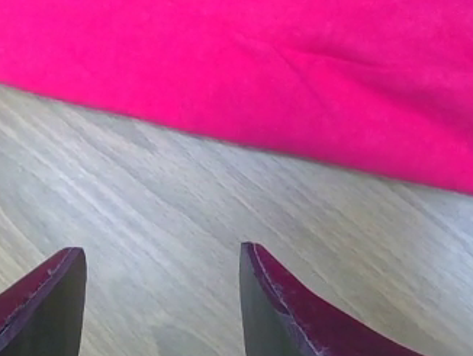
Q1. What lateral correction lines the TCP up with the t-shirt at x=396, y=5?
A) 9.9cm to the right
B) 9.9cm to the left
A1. A)

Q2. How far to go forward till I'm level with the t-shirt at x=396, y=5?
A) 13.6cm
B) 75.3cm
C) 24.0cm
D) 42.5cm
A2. A)

